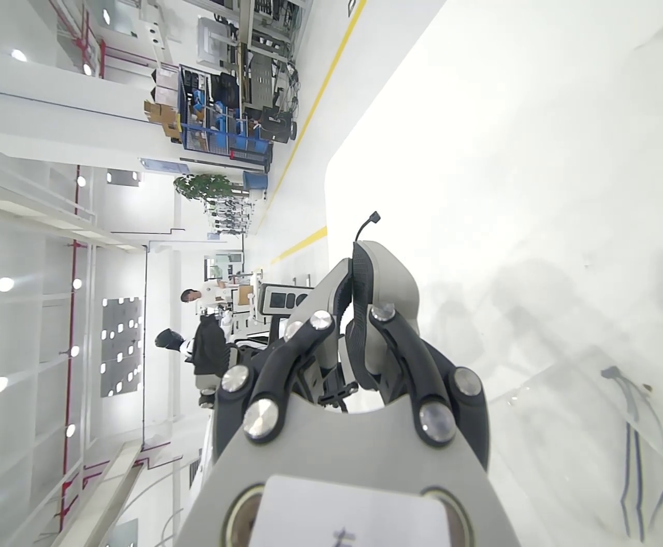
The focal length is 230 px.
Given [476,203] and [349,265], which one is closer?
[349,265]

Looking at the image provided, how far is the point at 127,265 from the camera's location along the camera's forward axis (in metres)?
5.58

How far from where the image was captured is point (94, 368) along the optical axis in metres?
5.12

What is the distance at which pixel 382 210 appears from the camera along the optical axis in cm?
36.6

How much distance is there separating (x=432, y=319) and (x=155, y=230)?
24.394 feet

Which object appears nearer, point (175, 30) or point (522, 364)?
point (522, 364)

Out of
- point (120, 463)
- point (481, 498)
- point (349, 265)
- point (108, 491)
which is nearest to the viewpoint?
point (481, 498)

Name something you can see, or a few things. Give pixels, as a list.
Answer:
- zip tie (374, 217)

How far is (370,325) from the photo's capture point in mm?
88

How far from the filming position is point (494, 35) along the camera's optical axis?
0.684ft

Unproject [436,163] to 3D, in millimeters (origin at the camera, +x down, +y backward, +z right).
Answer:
(-109, -271, 100)

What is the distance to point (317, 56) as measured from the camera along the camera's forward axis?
8.324 feet

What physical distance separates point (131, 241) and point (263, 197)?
133.55 inches

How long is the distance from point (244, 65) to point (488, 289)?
4438 mm

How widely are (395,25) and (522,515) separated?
2.01 m

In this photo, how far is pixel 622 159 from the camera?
14.1 cm

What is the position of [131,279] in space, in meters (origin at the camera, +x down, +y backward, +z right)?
(0.586, -5.588, -5.320)

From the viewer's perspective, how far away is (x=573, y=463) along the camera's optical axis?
158 mm
